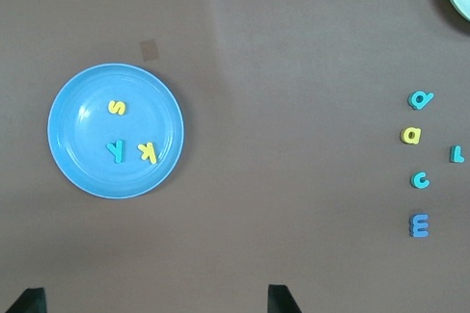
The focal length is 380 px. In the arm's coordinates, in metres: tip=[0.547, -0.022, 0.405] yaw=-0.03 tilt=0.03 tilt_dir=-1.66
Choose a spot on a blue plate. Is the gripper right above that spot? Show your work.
Blue plate: at (78, 124)
Going straight down, the gripper lands at: (176, 163)
Offset right in the image ~ -0.146 m
Offset up in the image ~ 0.058 m
Image right, in the arm's axes = (cos(yaw), sin(yaw)) = (cos(-0.03), sin(-0.03)) = (1.000, -0.030)
Image up, in the arm's axes = (-sin(yaw), cos(yaw)) = (0.030, 1.000)
Move = offset right * image right + offset up * image up = -0.146 * (1.000, -0.030) + 0.058 * (0.030, 1.000) = (-0.144, 0.062) m
Target = tip + move = (0.547, -0.022) + (-0.144, 0.062) = (0.403, 0.040) m
Distance to move = sqrt((-0.144)**2 + 0.062**2) = 0.157 m
Lined up (within 0.02 m)? 0.157 >= 0.02, so no
